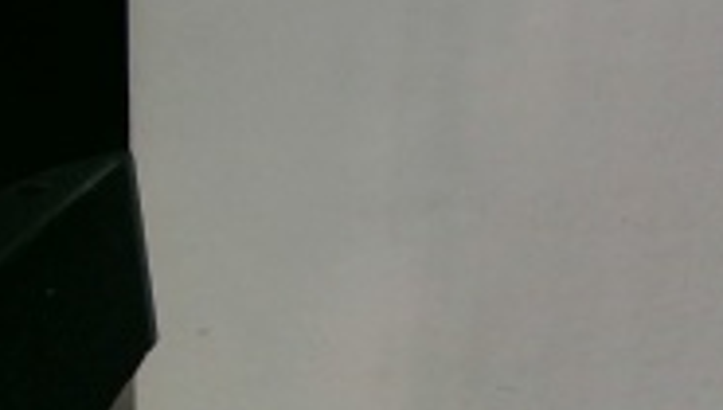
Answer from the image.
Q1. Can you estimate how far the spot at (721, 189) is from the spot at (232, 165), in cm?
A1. roughly 14.3 cm

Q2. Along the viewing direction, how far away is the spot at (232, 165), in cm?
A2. It's about 25.0 cm away.

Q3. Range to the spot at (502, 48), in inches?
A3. I'd say 9.4 in.

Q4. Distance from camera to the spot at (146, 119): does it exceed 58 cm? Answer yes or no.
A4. No

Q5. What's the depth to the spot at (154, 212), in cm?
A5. Its depth is about 25.4 cm.

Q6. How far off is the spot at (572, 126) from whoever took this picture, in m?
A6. 0.241 m.

